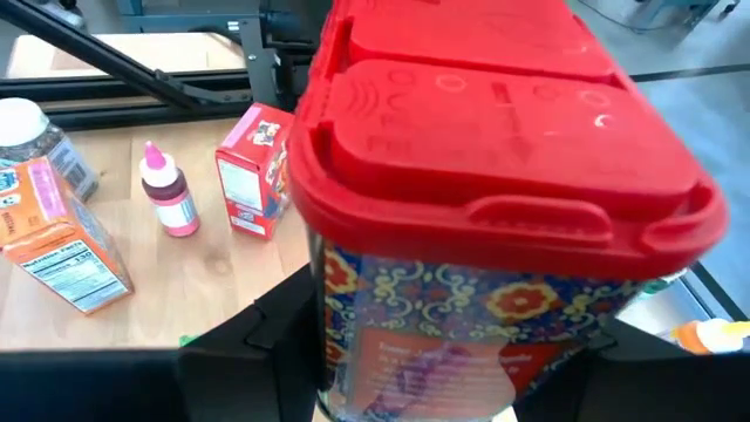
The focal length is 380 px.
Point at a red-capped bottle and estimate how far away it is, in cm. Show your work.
Position in the image: (162, 177)
Edges: (148, 198), (185, 180)
Apparent size = sqrt((185 - 148)^2 + (198 - 180)^2) = 41 px
Physical size: about 3.4 cm
Distance = focal length * physical size / apparent size = 380 * 3.4 / 41 = 31.5 cm
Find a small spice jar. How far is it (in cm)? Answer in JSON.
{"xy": [32, 138], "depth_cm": 31.5}
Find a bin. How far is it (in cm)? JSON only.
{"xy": [504, 194], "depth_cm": 3.8}
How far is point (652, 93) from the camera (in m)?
2.302
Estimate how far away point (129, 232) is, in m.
0.384
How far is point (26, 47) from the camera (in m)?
0.507
